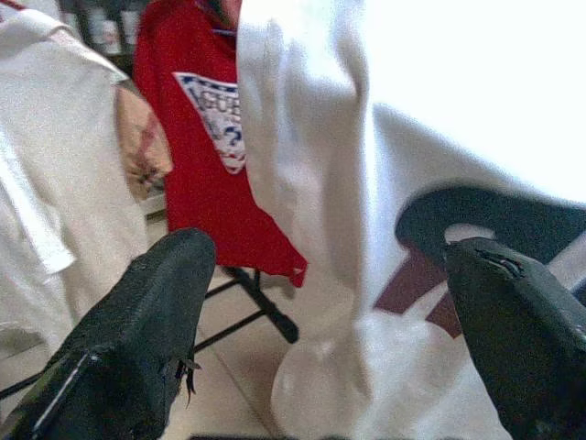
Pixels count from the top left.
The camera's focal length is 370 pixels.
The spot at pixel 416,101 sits 113 mm from the camera.
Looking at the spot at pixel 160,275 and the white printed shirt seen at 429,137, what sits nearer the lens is the spot at pixel 160,275.
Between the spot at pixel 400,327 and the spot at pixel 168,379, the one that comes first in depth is the spot at pixel 168,379.
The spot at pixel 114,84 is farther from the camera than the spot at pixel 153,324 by 407 mm.
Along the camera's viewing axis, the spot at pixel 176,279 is 77 mm out.
